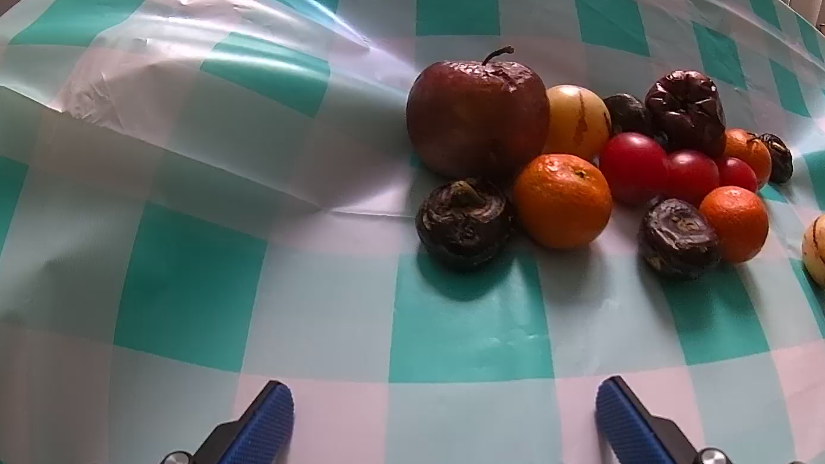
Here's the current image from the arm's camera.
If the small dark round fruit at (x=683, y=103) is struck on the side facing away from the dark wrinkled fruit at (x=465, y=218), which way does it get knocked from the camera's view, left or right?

left

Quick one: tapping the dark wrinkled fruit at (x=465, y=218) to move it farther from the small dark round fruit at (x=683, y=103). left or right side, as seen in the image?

right

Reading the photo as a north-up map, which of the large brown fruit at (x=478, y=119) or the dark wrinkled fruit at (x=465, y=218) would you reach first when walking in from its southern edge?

the dark wrinkled fruit

